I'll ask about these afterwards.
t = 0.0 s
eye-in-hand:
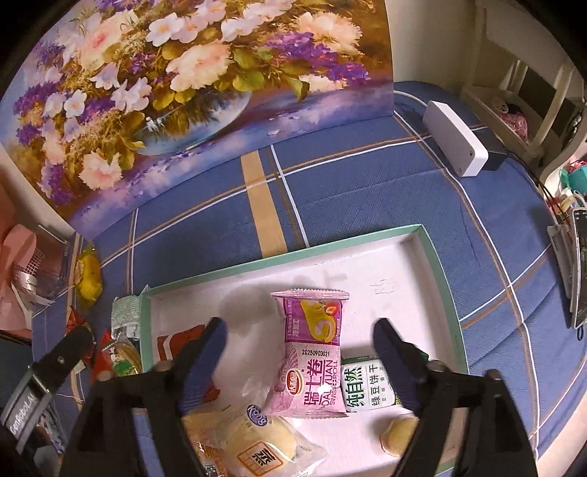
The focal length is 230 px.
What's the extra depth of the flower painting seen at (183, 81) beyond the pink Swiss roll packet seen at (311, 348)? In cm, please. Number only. 2.8
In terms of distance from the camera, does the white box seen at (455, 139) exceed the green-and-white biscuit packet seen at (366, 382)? Yep.
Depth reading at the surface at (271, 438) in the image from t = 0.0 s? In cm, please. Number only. 12.5
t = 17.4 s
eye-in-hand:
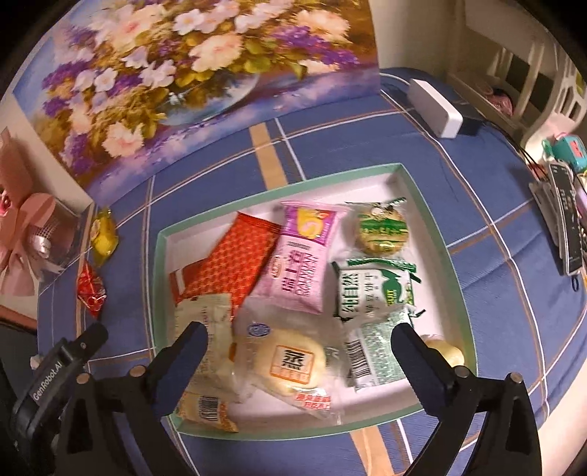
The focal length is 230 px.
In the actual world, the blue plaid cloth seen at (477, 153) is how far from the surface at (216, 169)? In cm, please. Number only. 39.5
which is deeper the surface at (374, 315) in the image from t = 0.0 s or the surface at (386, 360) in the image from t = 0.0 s surface at (374, 315) in the image from t = 0.0 s
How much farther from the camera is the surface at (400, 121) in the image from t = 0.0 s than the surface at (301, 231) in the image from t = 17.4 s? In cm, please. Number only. 7.8
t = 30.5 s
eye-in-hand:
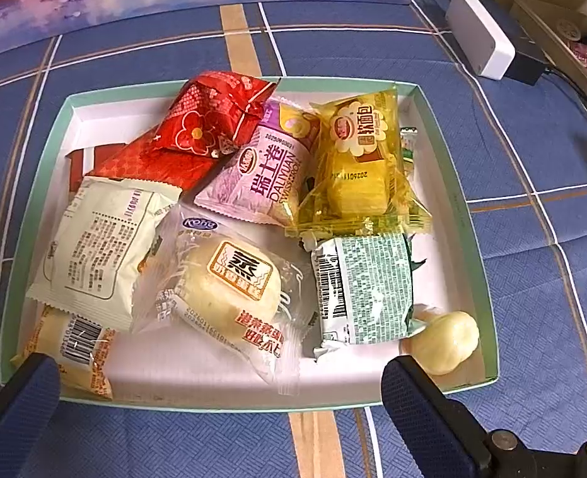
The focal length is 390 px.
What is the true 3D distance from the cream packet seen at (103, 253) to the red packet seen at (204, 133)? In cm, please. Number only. 10.7
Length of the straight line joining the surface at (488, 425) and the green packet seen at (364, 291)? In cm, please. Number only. 13.3
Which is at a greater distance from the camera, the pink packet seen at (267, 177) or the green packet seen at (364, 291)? pink packet
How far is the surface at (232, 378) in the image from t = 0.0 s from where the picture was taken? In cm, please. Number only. 18.5
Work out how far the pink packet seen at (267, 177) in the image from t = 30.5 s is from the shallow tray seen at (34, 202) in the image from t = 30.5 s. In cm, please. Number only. 16.2
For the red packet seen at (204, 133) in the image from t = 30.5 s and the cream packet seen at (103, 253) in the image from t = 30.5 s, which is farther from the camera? red packet
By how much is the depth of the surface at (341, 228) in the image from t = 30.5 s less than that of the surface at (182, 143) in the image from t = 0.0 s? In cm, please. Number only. 3.7
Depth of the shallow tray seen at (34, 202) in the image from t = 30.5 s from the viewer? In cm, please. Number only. 22.2
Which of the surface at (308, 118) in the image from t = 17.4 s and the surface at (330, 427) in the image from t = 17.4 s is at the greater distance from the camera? surface at (308, 118) in the image from t = 17.4 s
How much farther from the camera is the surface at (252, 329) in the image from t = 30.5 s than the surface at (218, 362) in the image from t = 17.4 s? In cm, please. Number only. 3.0
